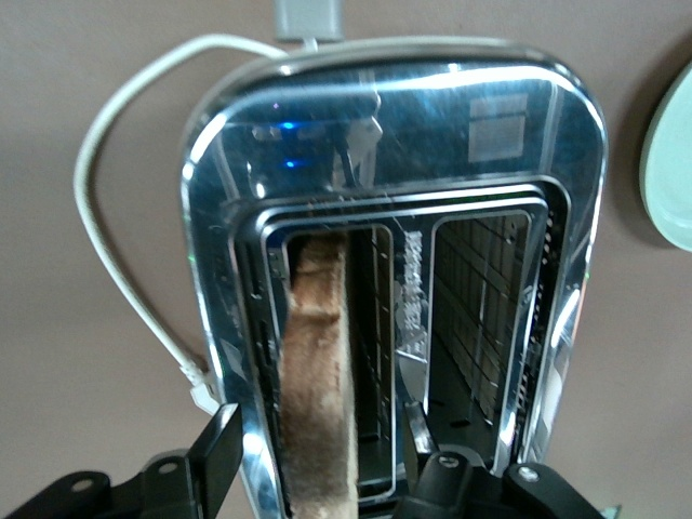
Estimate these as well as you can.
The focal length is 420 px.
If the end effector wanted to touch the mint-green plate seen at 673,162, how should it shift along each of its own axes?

28.0 centimeters to the right; 13.0 centimeters up; 19.5 centimeters forward

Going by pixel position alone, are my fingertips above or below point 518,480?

above

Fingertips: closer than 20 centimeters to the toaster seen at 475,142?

yep

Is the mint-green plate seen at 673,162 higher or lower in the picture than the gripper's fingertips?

higher

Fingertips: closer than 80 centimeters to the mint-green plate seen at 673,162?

yep

